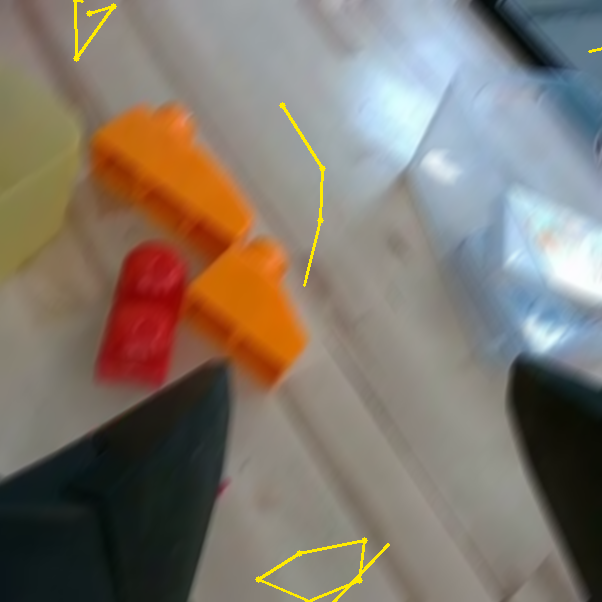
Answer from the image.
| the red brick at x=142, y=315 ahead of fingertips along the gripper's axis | 126 mm |
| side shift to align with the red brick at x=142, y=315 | left 94 mm |
